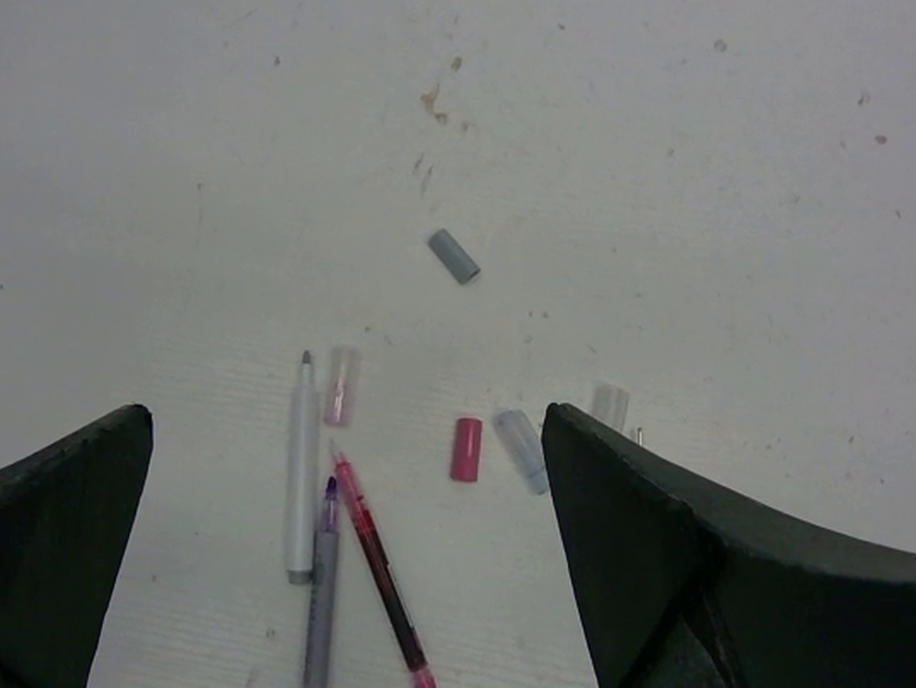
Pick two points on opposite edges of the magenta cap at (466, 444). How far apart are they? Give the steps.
Actual size: about 3.1 cm
Endpoints: (463, 480), (469, 417)
Apparent size = sqrt((469 - 463)^2 + (480 - 417)^2) = 63 px
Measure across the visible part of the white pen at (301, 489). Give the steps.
Actual size: about 10.9 cm
Endpoints: (299, 583), (305, 352)
Apparent size = sqrt((305 - 299)^2 + (583 - 352)^2) = 231 px
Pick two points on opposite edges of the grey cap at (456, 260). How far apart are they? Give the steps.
Actual size: about 3.2 cm
Endpoints: (433, 234), (473, 279)
Apparent size = sqrt((473 - 433)^2 + (279 - 234)^2) = 60 px
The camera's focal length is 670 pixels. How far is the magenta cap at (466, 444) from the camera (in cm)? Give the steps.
Depth = focal length * actual size / apparent size = 670 * 3.1 / 63 = 33.0 cm
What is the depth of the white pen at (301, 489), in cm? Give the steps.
Depth = focal length * actual size / apparent size = 670 * 10.9 / 231 = 31.6 cm
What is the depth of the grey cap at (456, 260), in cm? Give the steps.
Depth = focal length * actual size / apparent size = 670 * 3.2 / 60 = 35.7 cm
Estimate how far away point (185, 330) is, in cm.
34.5
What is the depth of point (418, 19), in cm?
40.0
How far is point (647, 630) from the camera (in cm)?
9.6
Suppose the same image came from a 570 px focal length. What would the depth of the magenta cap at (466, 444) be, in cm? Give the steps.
Depth = focal length * actual size / apparent size = 570 * 3.1 / 63 = 28.0 cm
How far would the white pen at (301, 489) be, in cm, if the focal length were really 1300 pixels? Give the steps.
Depth = focal length * actual size / apparent size = 1300 * 10.9 / 231 = 61.3 cm
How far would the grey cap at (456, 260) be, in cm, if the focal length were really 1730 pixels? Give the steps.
Depth = focal length * actual size / apparent size = 1730 * 3.2 / 60 = 92.3 cm
